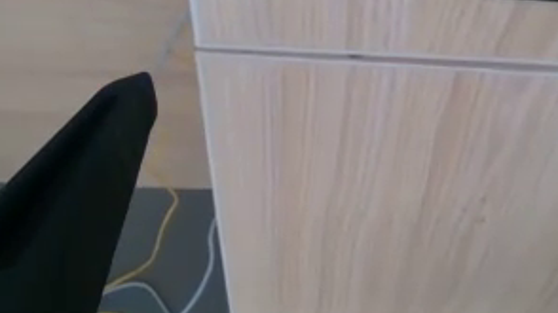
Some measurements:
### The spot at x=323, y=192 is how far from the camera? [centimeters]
Approximately 48.0 centimeters.

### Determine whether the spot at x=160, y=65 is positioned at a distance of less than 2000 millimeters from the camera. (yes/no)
Yes.

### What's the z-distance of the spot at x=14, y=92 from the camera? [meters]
Approximately 1.204 meters.

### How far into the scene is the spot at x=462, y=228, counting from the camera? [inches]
Approximately 19.8 inches.

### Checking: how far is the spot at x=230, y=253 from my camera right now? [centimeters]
Approximately 56.1 centimeters.

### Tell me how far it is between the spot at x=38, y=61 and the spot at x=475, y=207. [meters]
Approximately 0.884 meters.

